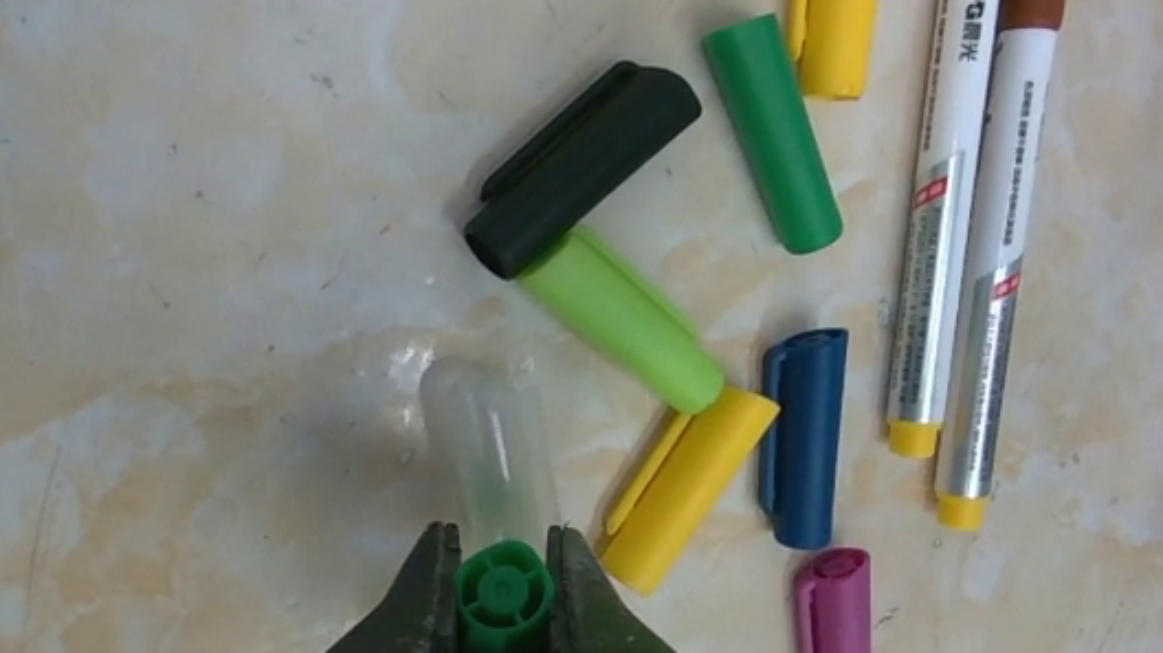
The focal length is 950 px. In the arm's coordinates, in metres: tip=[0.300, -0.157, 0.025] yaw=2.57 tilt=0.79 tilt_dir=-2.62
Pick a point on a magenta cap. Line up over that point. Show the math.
Magenta cap: at (836, 574)
Where the gripper would land: (473, 528)
Error right in the image ≈ 0.077 m
Error up in the image ≈ -0.017 m
Image right, in the arm's axes = (cos(yaw), sin(yaw)) = (cos(2.57), sin(2.57)) = (-0.841, 0.541)
Image up, in the arm's axes = (-sin(yaw), cos(yaw)) = (-0.541, -0.841)
Move = error right * image right + error up * image up = 0.077 * (-0.841, 0.541) + (-0.017) * (-0.541, -0.841) = (-0.056, 0.056) m
Goal = tip + move = (0.300, -0.157) + (-0.056, 0.056) = (0.244, -0.101) m
Length of the move = sqrt((-0.056)^2 + 0.056^2) = 0.079 m
Lined up already (within 0.02 m)? 0.079 >= 0.02, so no
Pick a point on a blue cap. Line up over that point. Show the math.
Blue cap: at (803, 361)
Where the gripper would land: (473, 528)
Error right in the image ≈ 0.060 m
Error up in the image ≈ 0.027 m
Image right, in the arm's axes = (cos(yaw), sin(yaw)) = (cos(2.57), sin(2.57)) = (-0.841, 0.541)
Image up, in the arm's axes = (-sin(yaw), cos(yaw)) = (-0.541, -0.841)
Move = error right * image right + error up * image up = 0.060 * (-0.841, 0.541) + 0.027 * (-0.541, -0.841) = (-0.065, 0.010) m
Goal = tip + move = (0.300, -0.157) + (-0.065, 0.010) = (0.235, -0.147) m
Length of the move = sqrt((-0.065)^2 + 0.010^2) = 0.066 m
Lined up already (within 0.02 m)? 0.066 >= 0.02, so no
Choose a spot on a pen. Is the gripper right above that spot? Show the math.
Pen: at (946, 157)
Where the gripper would land: (473, 528)
Error right in the image ≈ 0.091 m
Error up in the image ≈ 0.065 m
Image right, in the arm's axes = (cos(yaw), sin(yaw)) = (cos(2.57), sin(2.57)) = (-0.841, 0.541)
Image up, in the arm's axes = (-sin(yaw), cos(yaw)) = (-0.541, -0.841)
Move = error right * image right + error up * image up = 0.091 * (-0.841, 0.541) + 0.065 * (-0.541, -0.841) = (-0.112, -0.005) m
Goal = tip + move = (0.300, -0.157) + (-0.112, -0.005) = (0.188, -0.162) m
Length of the move = sqrt((-0.112)^2 + (-0.005)^2) = 0.112 m
Lined up (within 0.02 m)? 0.112 >= 0.02, so no
